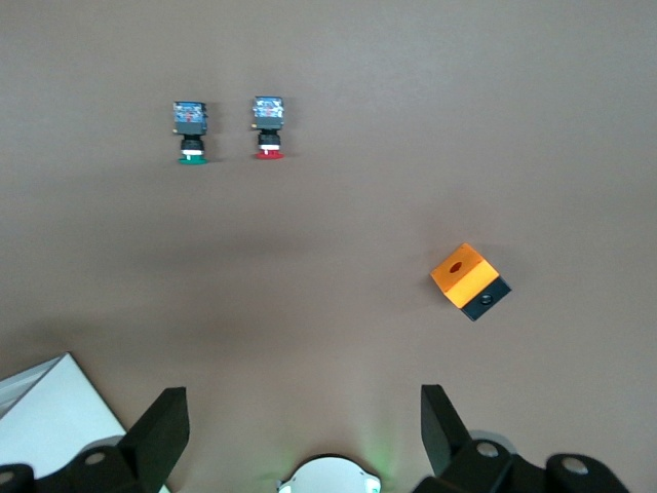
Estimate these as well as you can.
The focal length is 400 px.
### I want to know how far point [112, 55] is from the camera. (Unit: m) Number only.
0.500

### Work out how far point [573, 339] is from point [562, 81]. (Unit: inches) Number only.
16.4

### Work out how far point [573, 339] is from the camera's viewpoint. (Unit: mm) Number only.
670

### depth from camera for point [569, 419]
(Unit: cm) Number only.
72.7

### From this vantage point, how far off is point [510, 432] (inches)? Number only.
28.8

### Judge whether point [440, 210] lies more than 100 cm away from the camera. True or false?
False.

